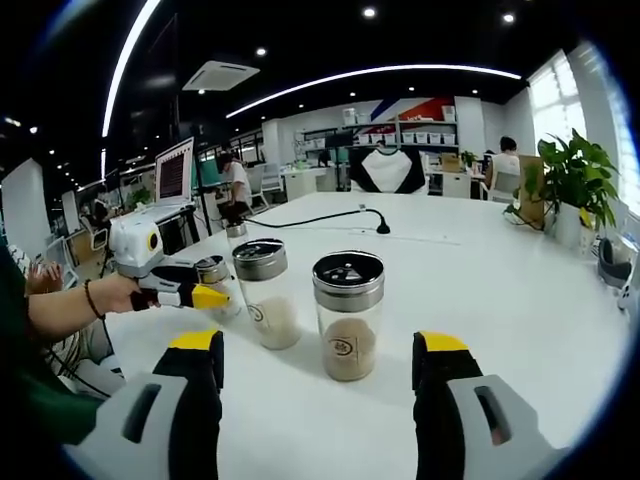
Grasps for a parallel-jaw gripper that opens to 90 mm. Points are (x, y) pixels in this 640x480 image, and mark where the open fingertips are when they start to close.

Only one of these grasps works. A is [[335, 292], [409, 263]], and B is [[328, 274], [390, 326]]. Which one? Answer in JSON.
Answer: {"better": "B", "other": "finger_hits_object"}

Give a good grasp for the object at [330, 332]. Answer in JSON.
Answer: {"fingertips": [[303, 300], [395, 296]]}

